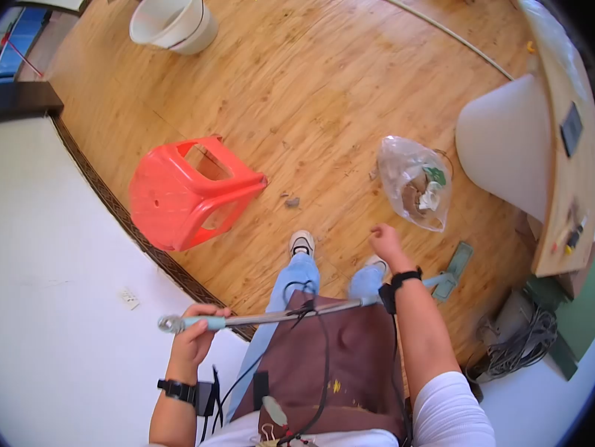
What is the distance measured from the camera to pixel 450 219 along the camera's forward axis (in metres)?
0.86

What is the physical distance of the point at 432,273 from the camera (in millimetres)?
947

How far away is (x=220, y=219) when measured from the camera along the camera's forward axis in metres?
1.03

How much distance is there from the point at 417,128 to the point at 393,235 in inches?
22.29

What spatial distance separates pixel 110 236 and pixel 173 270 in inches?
15.29

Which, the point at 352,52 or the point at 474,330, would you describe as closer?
the point at 352,52

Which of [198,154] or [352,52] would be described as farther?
[198,154]

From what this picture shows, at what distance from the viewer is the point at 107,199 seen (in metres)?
0.98

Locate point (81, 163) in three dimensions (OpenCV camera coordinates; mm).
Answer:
(-1341, -384, 905)

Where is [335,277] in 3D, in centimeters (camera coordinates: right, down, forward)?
(17.1, 24.0, 100.2)

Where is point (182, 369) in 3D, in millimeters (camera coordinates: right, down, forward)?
(-191, 249, 293)

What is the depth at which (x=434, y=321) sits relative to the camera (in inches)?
12.09

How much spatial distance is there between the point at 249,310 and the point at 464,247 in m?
1.12

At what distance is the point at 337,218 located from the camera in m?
0.94

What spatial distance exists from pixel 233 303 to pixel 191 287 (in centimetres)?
23.7

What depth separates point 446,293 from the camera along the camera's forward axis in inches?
36.07

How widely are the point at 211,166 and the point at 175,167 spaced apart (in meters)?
0.41

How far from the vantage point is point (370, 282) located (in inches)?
29.39

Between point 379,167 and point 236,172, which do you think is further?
point 379,167

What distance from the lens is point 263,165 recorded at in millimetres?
913

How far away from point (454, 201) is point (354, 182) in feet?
1.55
